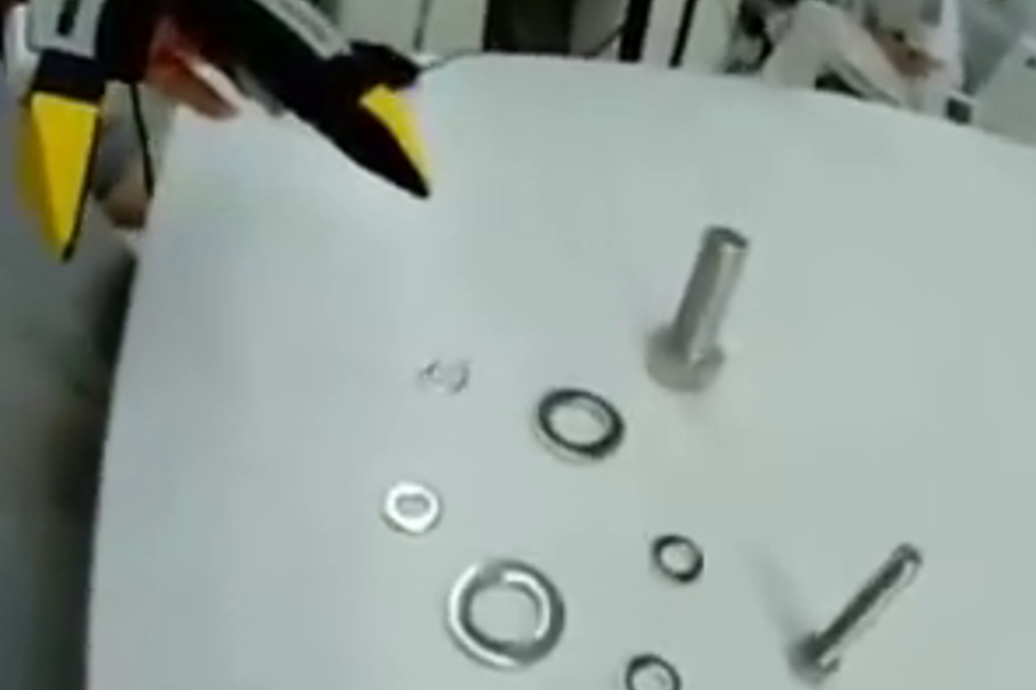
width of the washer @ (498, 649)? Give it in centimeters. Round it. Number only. 4
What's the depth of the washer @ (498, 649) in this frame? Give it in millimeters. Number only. 213
